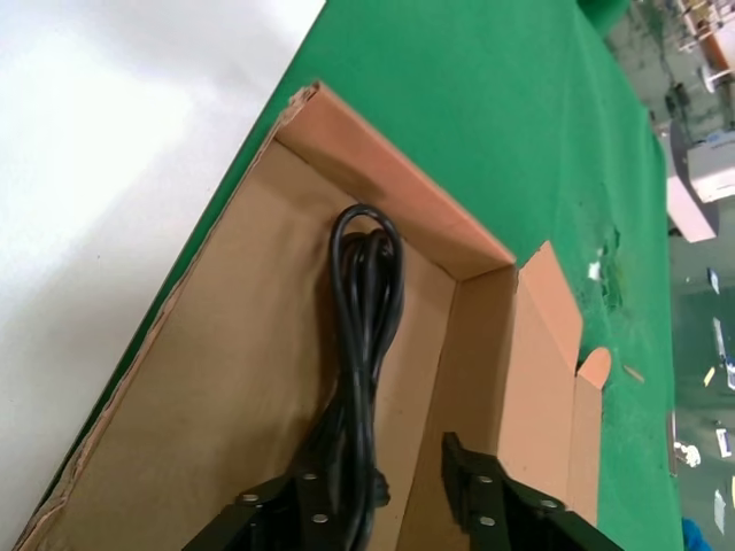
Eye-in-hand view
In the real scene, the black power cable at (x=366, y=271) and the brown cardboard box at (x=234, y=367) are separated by 82 millimetres, point to point.
